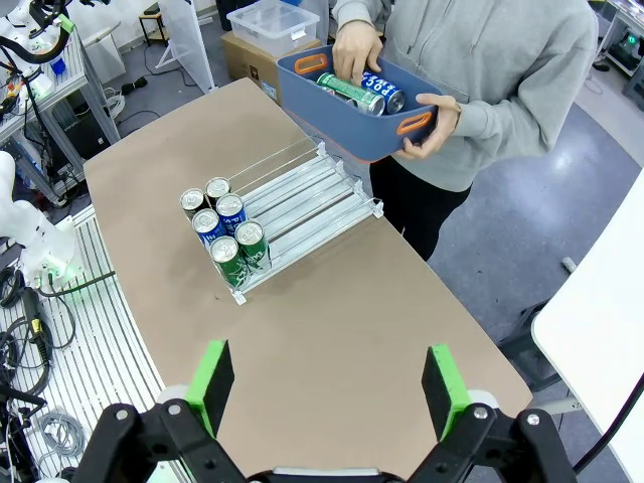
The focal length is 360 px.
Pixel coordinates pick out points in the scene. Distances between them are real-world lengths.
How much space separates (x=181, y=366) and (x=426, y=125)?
64.9cm

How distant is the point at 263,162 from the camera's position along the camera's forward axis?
89.5 centimetres

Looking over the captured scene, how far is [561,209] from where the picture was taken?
1.895 m

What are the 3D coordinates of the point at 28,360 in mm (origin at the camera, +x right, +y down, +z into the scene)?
(-850, 319, 771)

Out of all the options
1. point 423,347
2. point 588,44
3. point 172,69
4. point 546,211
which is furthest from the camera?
point 172,69

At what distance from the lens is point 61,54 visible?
5.071ft

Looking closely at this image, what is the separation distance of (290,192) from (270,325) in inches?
12.50

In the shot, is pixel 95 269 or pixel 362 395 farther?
pixel 95 269

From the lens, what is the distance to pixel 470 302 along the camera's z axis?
1654 mm

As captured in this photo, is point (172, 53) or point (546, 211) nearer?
point (546, 211)

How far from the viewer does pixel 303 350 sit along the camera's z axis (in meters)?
0.681

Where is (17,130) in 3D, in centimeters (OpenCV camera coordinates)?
(-167.9, -67.0, 141.1)

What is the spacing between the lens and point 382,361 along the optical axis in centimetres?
67.0

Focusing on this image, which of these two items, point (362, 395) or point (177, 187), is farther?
point (177, 187)

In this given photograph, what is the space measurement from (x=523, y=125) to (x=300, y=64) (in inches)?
17.48

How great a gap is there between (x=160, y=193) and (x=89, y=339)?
44.1cm

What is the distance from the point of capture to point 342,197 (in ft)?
2.740

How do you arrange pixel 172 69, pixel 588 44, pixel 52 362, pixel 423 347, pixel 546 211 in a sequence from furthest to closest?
1. pixel 172 69
2. pixel 546 211
3. pixel 52 362
4. pixel 423 347
5. pixel 588 44

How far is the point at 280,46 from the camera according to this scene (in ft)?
6.084

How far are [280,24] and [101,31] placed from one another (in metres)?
1.600

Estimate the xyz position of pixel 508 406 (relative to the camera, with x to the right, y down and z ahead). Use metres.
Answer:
(0.380, 0.313, 0.617)

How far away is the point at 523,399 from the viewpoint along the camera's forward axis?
2.035ft

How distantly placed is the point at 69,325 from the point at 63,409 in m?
0.237
